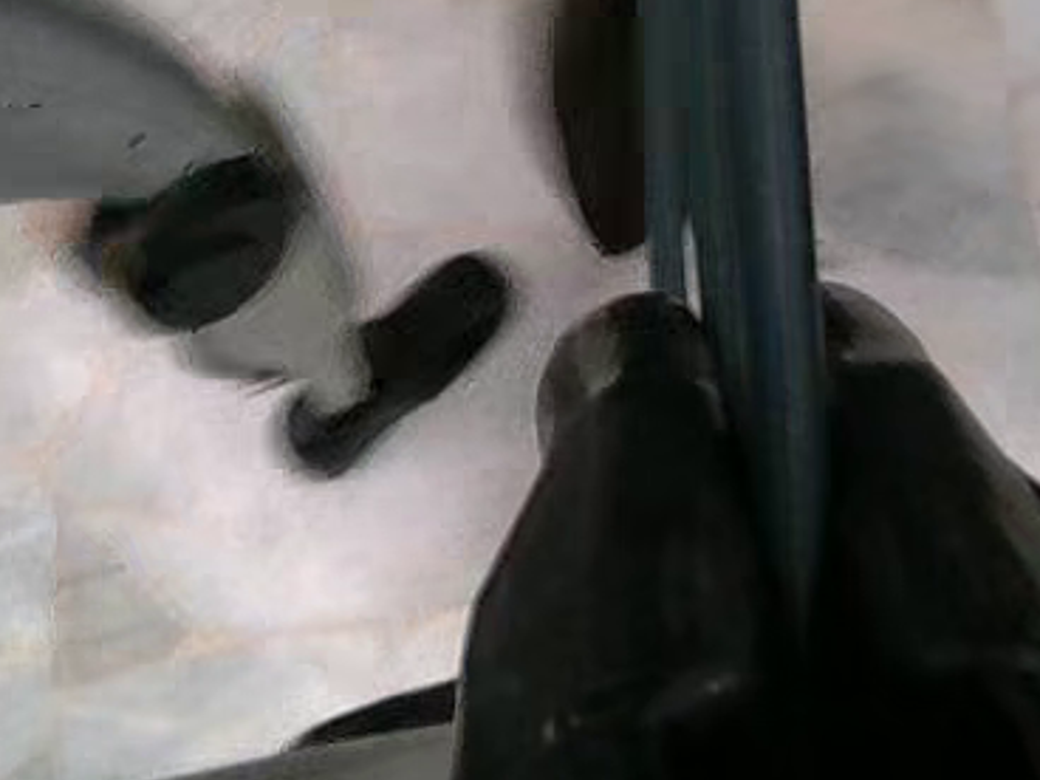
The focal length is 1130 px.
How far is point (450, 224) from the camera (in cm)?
78.2
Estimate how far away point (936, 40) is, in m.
0.78
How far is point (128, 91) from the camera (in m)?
0.32
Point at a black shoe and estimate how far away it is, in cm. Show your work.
Pixel: (459, 292)
Opposite edges: (292, 449), (503, 275)
Apparent size = sqrt((503 - 292)^2 + (449 - 275)^2) = 273 px
Physical size ≈ 17.7 cm
Distance = focal length * physical size / apparent size = 1130 * 17.7 / 273 = 73.3 cm
